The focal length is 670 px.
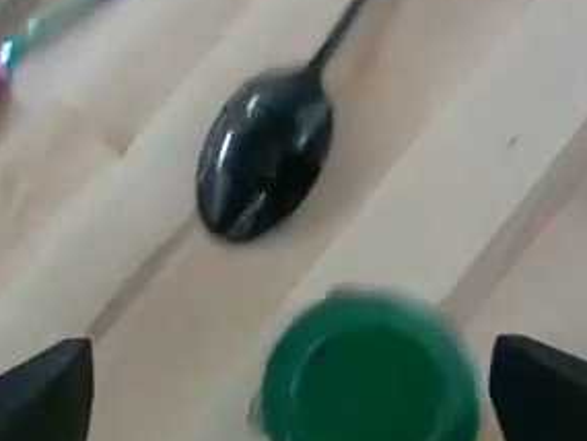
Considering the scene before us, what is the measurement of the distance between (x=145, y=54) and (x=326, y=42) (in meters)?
0.074

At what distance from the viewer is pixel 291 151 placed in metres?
0.246

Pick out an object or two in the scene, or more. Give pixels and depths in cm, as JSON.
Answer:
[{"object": "black spoon", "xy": [264, 159], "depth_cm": 24.5}]

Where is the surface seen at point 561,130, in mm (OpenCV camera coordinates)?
(99, -33, 260)

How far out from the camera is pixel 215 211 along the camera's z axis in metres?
0.249

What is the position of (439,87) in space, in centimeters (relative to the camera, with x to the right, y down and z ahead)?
(5.5, -5.1, 26.5)

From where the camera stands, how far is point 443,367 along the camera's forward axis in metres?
0.140

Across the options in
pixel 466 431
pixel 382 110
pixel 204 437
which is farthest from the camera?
pixel 382 110

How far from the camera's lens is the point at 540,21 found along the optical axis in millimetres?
271

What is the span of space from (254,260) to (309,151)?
0.045 meters

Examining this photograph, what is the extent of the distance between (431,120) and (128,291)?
0.133m

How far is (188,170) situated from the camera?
0.260m

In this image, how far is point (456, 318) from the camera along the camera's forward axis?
0.243 metres

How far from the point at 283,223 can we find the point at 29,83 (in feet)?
0.400

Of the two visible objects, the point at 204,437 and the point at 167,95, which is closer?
the point at 204,437

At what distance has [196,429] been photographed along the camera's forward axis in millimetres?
236

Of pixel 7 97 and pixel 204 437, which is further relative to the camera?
pixel 7 97

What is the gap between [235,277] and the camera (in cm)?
24.9
